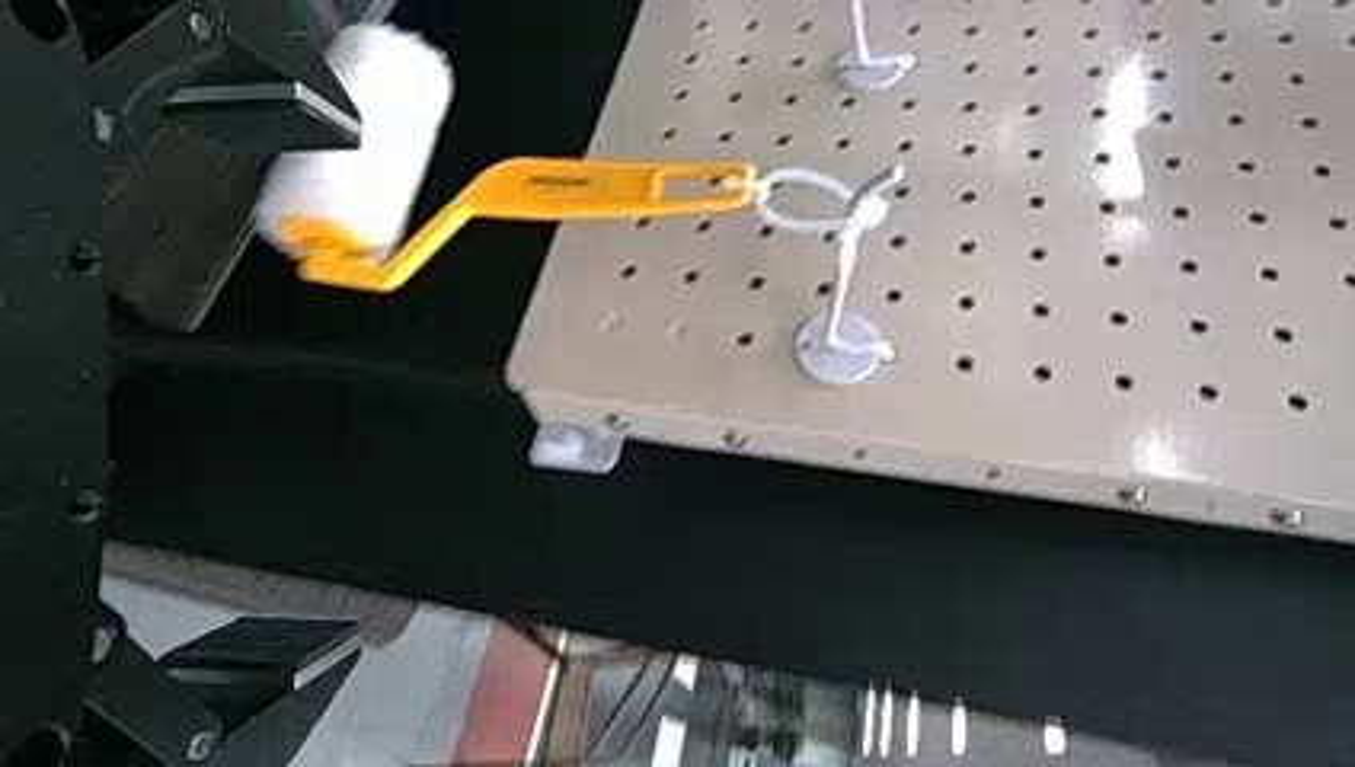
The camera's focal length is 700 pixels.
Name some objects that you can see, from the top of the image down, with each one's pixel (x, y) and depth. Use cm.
white hook stand: [858, 68], 35.5 cm
yellow paint roller: [343, 215], 21.6 cm
perforated metal board: [1113, 266], 28.9 cm
white hook stand: [832, 346], 27.4 cm

